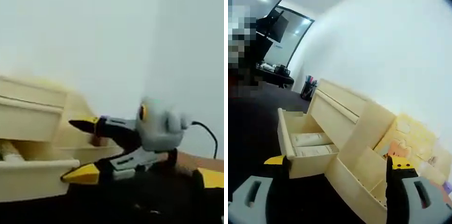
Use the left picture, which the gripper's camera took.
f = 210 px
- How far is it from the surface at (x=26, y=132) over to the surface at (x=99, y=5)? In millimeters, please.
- 498 mm.
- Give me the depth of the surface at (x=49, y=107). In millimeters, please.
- 300 mm.
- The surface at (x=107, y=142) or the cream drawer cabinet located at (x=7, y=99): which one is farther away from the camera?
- The surface at (x=107, y=142).
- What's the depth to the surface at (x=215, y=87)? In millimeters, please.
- 726 mm.
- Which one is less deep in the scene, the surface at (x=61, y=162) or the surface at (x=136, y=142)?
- The surface at (x=61, y=162).
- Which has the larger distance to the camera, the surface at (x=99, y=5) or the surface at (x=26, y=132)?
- The surface at (x=99, y=5).
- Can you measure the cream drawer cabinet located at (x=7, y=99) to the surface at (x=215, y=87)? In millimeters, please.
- 724 mm.
